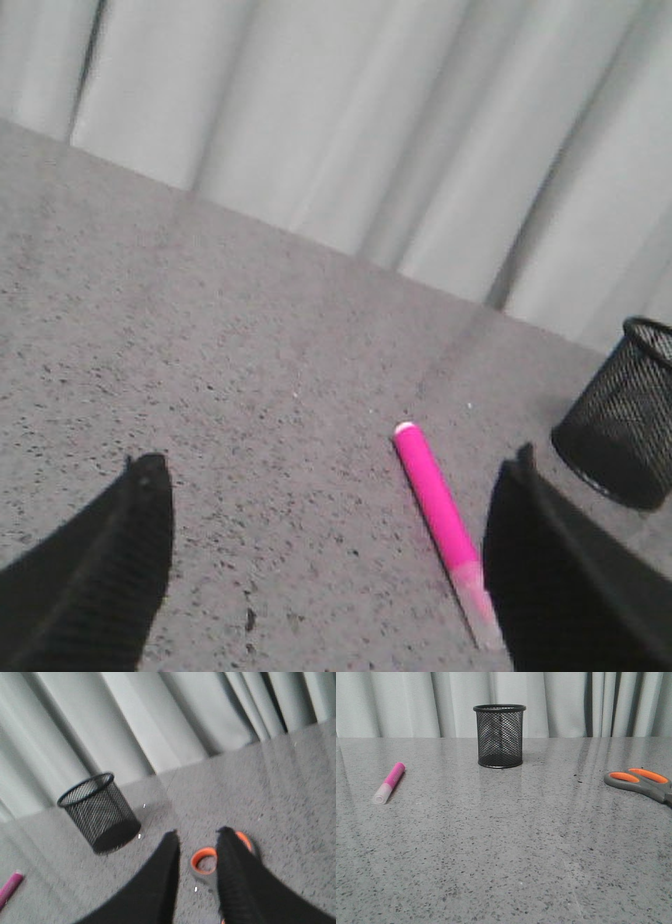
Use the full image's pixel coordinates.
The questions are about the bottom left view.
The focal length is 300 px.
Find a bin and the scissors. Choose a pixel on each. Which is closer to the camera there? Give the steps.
Bin: at (98, 812), depth ≈ 44.2 cm
Scissors: at (203, 878), depth ≈ 30.8 cm
Comparison: 30.8 < 44.2
Closer: scissors
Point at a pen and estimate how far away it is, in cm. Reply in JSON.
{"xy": [9, 886], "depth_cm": 46.1}
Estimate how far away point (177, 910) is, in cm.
9.2
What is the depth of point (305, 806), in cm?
35.7
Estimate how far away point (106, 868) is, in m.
0.42
